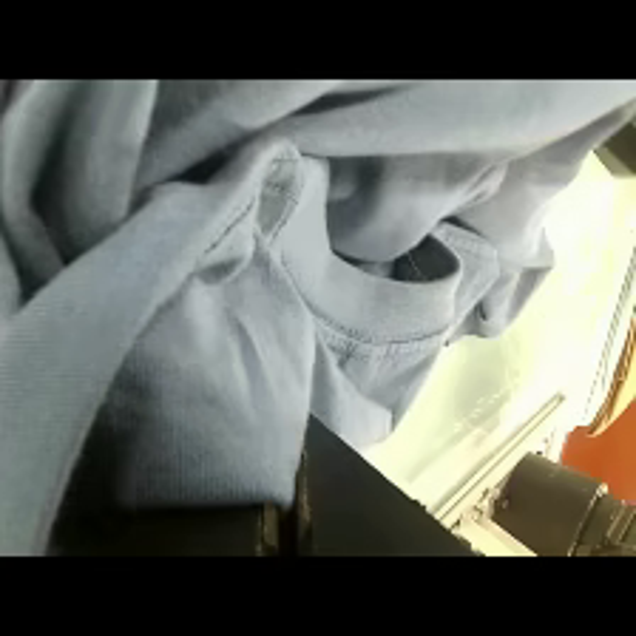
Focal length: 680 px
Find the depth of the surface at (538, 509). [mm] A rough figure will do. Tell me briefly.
The z-distance from the camera to the surface at (538, 509) is 578mm.
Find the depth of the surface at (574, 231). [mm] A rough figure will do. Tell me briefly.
The z-distance from the camera to the surface at (574, 231) is 567mm.
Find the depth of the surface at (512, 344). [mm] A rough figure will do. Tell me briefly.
The z-distance from the camera to the surface at (512, 344) is 534mm.
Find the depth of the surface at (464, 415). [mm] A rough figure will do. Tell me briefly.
The z-distance from the camera to the surface at (464, 415) is 496mm.
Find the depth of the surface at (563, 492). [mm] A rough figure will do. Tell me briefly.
The z-distance from the camera to the surface at (563, 492) is 574mm.
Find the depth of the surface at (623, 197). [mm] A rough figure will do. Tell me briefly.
The z-distance from the camera to the surface at (623, 197) is 660mm.
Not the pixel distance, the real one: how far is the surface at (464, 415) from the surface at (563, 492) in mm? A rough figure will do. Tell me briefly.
The real-world distance between the surface at (464, 415) and the surface at (563, 492) is approximately 149mm.
